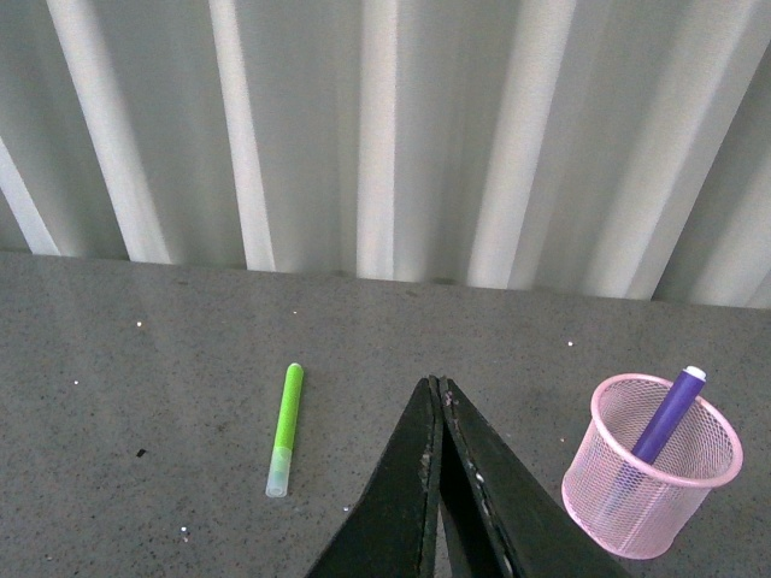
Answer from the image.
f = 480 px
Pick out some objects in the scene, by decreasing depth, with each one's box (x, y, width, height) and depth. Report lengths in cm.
1. green marker: [266, 362, 38, 135]; 36.4 cm
2. purple marker: [631, 366, 75, 98]; 31.8 cm
3. pink mesh cup: [561, 373, 182, 186]; 30.4 cm

